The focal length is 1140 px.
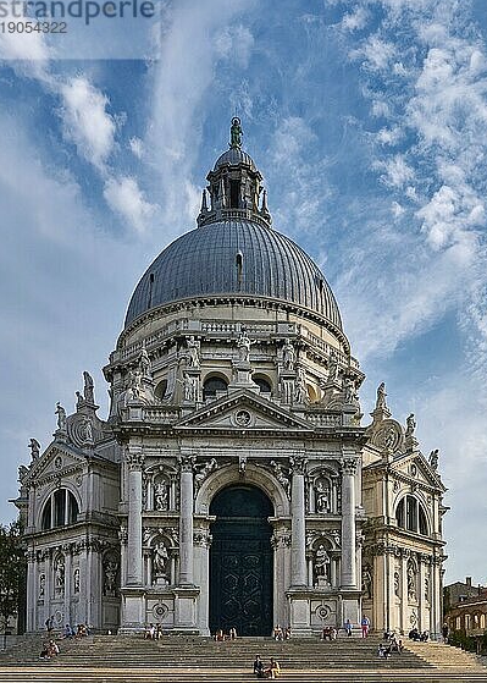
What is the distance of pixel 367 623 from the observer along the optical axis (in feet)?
182

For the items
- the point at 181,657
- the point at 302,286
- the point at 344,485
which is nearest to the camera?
the point at 181,657

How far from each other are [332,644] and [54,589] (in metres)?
18.1

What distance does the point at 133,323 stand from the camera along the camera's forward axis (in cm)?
6890

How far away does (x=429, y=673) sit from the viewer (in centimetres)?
4187

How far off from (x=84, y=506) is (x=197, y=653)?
49.3 feet

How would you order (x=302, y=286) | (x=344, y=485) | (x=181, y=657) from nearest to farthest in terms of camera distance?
(x=181, y=657)
(x=344, y=485)
(x=302, y=286)

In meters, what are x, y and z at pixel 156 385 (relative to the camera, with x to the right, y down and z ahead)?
(-4.91, 2.49, 64.43)

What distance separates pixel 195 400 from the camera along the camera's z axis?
57.7 m

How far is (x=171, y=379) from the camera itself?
63242mm

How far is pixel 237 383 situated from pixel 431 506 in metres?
17.2

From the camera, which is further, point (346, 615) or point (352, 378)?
point (352, 378)

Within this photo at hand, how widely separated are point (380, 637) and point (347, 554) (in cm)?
426

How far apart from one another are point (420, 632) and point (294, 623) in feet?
40.0

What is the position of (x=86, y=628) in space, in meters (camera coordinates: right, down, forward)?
(-7.56, 13.77, 54.66)

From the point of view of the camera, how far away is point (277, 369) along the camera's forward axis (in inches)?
2470

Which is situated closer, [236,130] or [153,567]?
[153,567]

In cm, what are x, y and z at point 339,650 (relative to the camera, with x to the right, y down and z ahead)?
(401, 1284, 4740)

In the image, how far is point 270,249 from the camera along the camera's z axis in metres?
69.2

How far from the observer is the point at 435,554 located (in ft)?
214

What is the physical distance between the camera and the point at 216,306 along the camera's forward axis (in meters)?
65.5

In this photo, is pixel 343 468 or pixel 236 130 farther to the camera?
pixel 236 130

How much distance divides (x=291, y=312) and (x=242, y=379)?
39.4 feet
